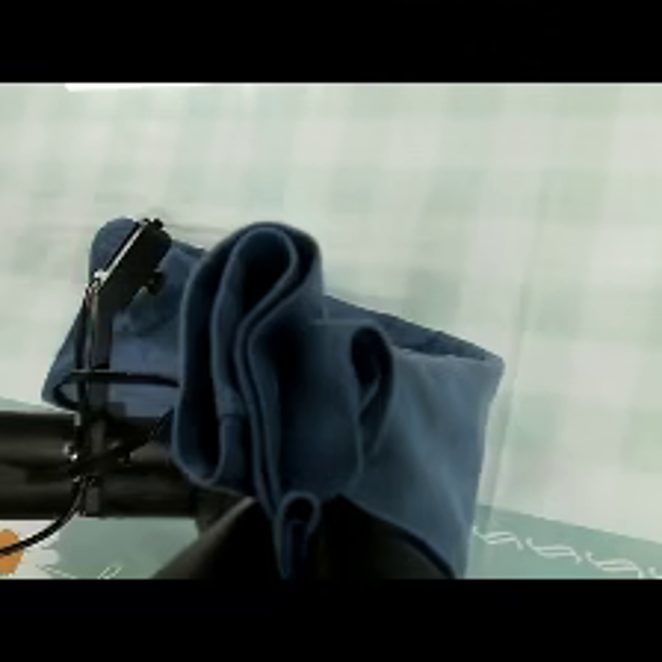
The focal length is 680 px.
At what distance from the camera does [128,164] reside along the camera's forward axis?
62.6 cm

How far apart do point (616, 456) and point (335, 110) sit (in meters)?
0.333

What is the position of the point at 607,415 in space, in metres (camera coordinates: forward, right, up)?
(0.423, 0.199, -0.029)

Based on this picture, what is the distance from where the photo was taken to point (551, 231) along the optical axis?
1.505 feet

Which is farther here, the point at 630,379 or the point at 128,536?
the point at 128,536

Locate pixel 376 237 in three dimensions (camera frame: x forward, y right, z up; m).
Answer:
(0.509, 0.067, 0.099)

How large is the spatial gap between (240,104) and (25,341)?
29.2cm

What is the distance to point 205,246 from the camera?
571 mm

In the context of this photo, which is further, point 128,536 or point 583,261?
point 128,536

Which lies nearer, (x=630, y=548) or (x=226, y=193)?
(x=630, y=548)

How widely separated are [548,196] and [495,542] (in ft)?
0.773

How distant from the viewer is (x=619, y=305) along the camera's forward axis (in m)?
0.432

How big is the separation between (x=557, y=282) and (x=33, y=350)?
45.2 cm

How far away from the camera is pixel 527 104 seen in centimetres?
48.3

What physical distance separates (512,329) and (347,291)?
124 millimetres

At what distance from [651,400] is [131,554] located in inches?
15.40

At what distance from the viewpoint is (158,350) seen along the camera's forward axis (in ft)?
1.742

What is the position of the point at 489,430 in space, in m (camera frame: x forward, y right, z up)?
(0.449, 0.134, -0.040)

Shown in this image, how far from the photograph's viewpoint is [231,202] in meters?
0.569

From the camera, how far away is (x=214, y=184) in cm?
58.0

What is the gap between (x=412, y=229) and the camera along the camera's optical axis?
49.9 centimetres
